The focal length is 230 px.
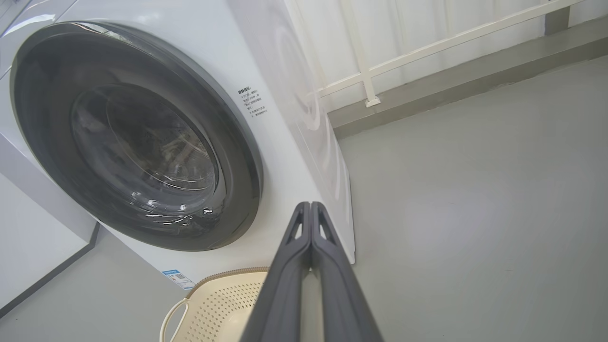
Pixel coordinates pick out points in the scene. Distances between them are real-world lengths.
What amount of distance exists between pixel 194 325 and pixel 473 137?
1055 millimetres

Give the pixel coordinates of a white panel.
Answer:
[29, 237]

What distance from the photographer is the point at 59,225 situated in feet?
4.594

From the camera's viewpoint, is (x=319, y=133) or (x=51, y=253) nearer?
(x=319, y=133)

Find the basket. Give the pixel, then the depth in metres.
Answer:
(229, 306), 0.647 metres

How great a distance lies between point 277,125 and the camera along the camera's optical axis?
0.386 m

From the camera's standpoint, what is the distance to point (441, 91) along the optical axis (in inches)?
41.38

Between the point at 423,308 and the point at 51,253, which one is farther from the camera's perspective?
the point at 51,253

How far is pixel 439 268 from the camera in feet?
1.725

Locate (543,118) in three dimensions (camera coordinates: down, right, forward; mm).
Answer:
(-239, 811, 748)

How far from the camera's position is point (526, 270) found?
447 millimetres

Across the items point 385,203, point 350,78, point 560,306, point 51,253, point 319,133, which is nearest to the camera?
point 560,306

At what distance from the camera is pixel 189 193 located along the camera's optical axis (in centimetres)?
53.5

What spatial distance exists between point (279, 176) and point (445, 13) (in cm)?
119.9

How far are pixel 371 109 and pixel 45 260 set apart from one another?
7.093 ft

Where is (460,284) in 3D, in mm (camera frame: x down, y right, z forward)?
(200, 332, 481)

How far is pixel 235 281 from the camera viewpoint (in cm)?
60.4

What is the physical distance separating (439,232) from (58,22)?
0.843 meters

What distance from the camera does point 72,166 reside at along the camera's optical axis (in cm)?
48.0
